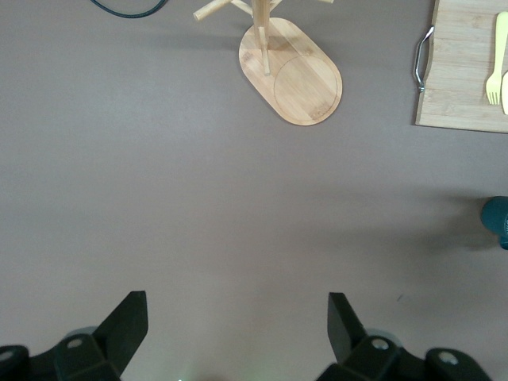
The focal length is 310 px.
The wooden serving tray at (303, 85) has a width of 13.6 centimetres.
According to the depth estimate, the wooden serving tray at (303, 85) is 57.8 centimetres from the camera.
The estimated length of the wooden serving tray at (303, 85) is 21.8 centimetres.
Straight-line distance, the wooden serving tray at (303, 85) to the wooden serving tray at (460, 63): 28.9 centimetres.
